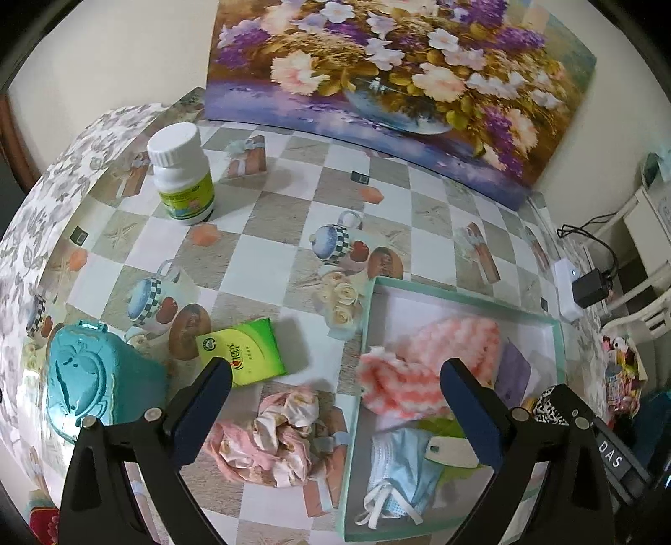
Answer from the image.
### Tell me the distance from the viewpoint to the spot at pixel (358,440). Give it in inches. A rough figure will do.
The estimated depth of the spot at pixel (358,440) from the camera is 7 in.

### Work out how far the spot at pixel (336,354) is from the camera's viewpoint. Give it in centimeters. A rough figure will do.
The distance between the lens and the spot at pixel (336,354) is 22 cm.

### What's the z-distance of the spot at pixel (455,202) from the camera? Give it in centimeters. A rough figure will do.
The spot at pixel (455,202) appears at a camera distance of 35 cm.

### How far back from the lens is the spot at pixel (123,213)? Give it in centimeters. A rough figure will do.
From where the picture was taken, the spot at pixel (123,213) is about 23 cm away.

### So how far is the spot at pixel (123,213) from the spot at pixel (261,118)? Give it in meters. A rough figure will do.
The estimated distance from the spot at pixel (261,118) to the spot at pixel (123,213) is 0.25 m.

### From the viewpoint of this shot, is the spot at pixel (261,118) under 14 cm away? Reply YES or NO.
NO.

